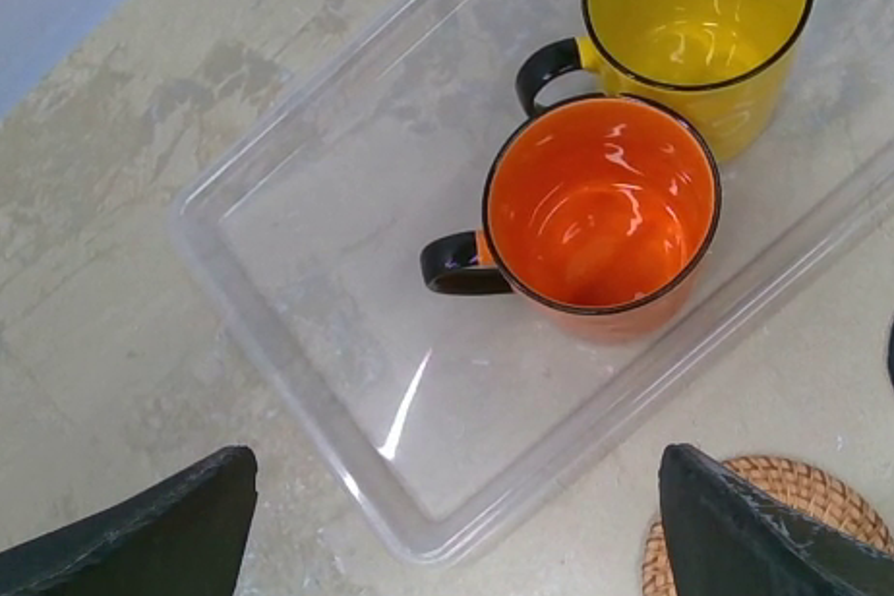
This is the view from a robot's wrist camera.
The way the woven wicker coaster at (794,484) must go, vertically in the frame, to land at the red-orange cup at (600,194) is up.
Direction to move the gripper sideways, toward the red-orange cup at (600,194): right.
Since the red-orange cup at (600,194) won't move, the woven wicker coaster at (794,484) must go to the left in the image to meet it.
